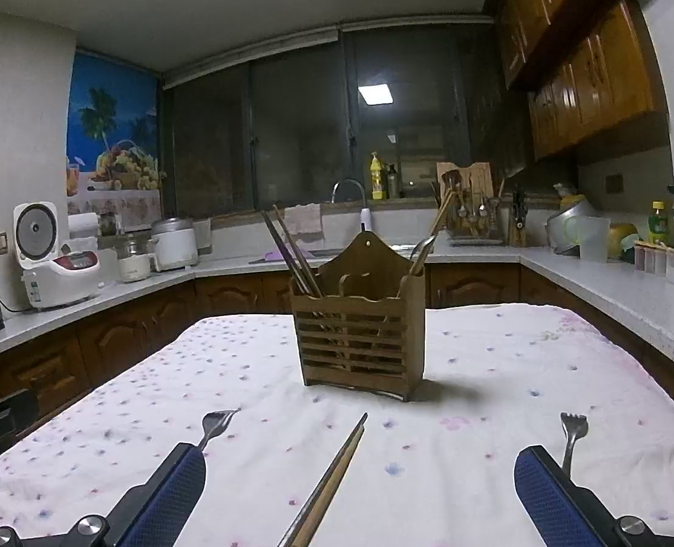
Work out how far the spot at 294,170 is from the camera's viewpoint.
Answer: Close to 223.1 centimetres.
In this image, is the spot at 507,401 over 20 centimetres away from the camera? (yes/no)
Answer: Yes.
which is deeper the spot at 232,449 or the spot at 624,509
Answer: The more distant is the spot at 232,449.
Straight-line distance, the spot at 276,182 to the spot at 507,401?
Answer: Around 211.8 centimetres.
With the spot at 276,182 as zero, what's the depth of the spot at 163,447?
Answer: Just about -195.1 centimetres.
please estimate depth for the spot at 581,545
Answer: About 5.2 centimetres.
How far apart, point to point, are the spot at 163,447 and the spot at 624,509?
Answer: About 41.2 centimetres.
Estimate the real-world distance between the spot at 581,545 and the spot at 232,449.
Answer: It's about 32.0 centimetres.
